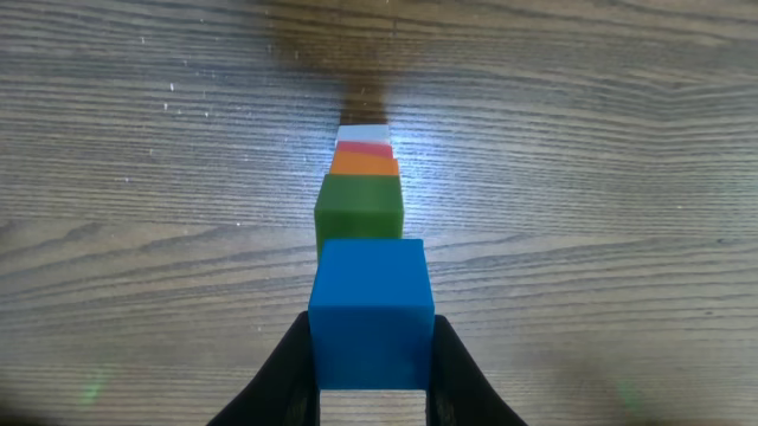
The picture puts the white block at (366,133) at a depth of 7.4 inches.
